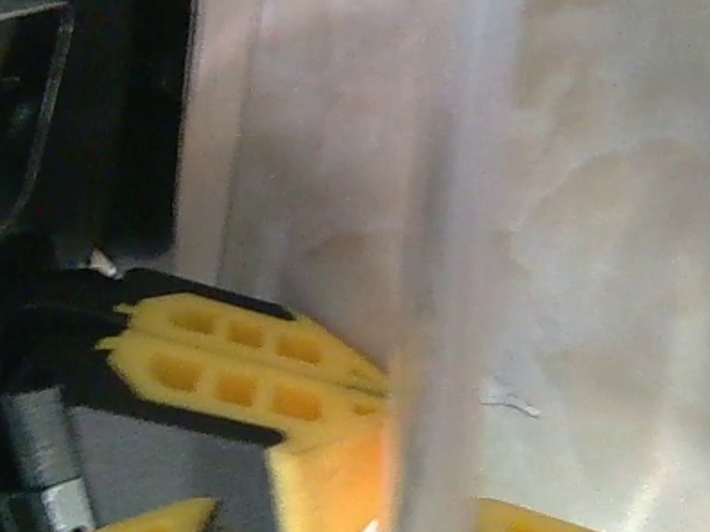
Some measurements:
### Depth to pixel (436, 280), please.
Estimated at 0.138 meters.

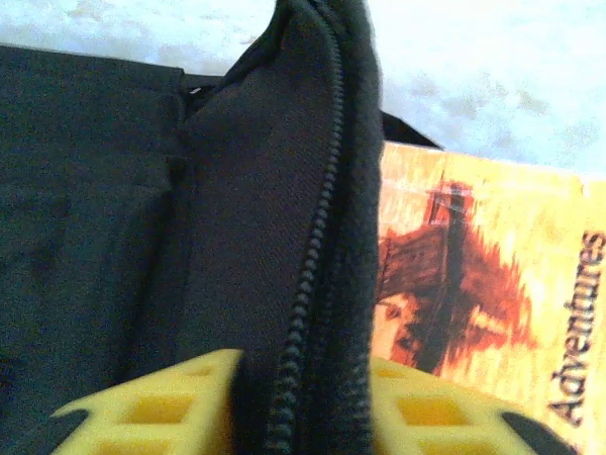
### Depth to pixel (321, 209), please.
Estimated at 0.080 meters.

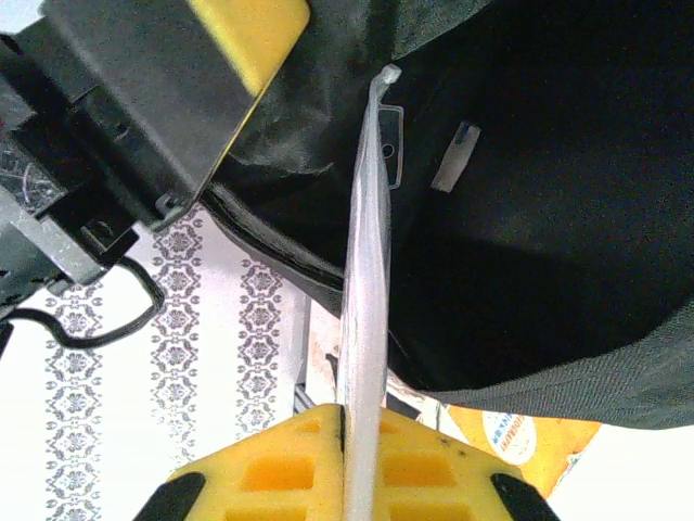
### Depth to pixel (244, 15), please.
Estimated at 0.117 meters.

